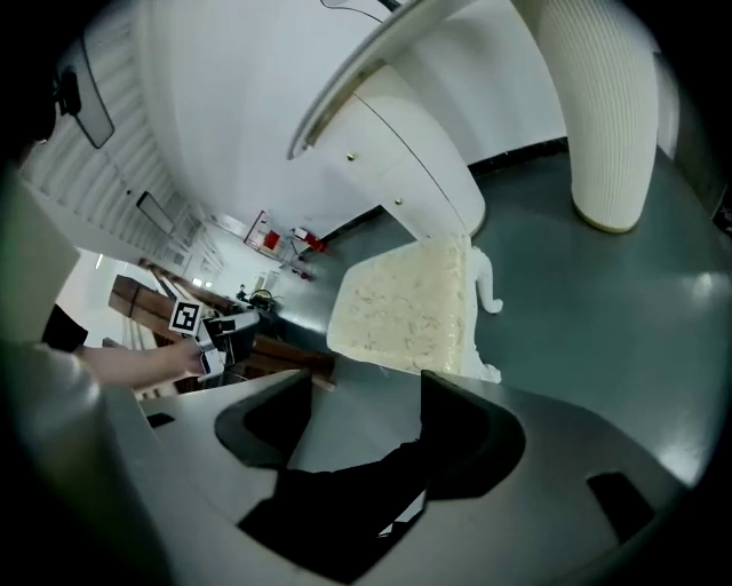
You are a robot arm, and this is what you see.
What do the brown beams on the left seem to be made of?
Wood
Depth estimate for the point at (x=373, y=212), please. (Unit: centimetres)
Around 146.1 centimeters
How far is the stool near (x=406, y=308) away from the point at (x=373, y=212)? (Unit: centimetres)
Around 137.1 centimeters
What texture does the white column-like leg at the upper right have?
Narrow vertical ridges
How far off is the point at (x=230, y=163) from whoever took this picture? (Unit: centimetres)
Around 123.9 centimeters
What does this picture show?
A fisheye view past dark gripper fingers shows a cream-coloured padded seat beside a white desk on a grey-green floor, with a person's hand holding a device on the left.
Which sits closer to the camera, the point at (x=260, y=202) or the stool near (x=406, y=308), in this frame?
The stool near (x=406, y=308)
